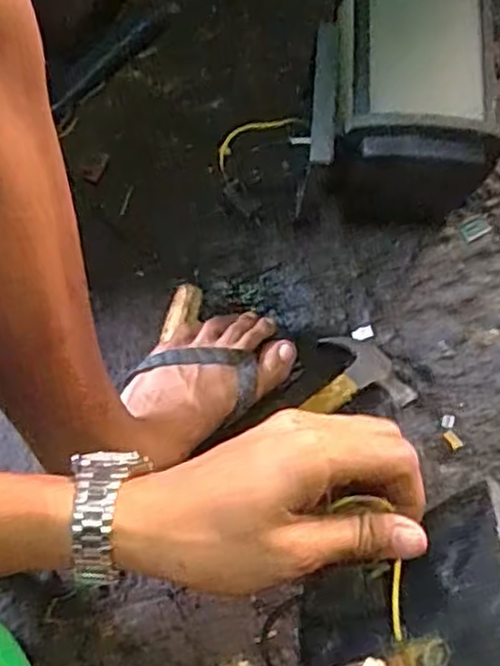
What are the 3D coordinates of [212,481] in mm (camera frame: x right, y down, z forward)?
(-16, 64, 311)

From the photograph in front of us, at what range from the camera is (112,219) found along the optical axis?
739 mm

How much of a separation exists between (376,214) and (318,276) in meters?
0.083

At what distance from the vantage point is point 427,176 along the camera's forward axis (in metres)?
0.680

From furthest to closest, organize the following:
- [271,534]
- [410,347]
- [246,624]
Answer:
1. [410,347]
2. [246,624]
3. [271,534]

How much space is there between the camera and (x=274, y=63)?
2.411 feet

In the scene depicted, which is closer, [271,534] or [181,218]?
[271,534]

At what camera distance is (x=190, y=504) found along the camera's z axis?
307 mm

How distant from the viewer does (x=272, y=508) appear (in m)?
0.301

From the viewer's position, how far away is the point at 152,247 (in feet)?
2.402

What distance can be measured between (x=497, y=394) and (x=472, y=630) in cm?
39.6

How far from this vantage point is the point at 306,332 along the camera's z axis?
0.703 m

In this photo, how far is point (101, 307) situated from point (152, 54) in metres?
0.269

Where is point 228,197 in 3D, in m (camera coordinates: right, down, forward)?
(-0.020, -0.134, 0.726)

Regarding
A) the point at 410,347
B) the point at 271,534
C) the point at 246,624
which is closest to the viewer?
the point at 271,534

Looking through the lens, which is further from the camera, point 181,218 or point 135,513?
point 181,218

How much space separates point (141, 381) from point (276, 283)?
0.173m

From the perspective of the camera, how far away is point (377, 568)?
0.342m

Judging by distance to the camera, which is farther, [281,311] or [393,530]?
[281,311]

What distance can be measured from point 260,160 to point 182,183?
83mm

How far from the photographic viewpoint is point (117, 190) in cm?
74.8

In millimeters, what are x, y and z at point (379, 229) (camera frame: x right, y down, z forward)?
(129, -103, 711)

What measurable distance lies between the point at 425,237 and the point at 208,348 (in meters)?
0.250
